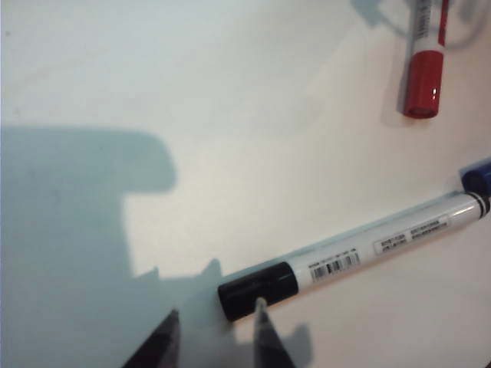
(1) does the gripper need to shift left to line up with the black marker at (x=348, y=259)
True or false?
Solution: false
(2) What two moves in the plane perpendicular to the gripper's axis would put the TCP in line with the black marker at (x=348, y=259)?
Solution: 5.1 cm to the right, 2.3 cm down.
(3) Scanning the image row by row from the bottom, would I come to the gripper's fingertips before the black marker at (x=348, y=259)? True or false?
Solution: True.
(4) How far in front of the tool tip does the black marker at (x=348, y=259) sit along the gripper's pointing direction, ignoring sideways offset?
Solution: Approx. 5.3 cm.
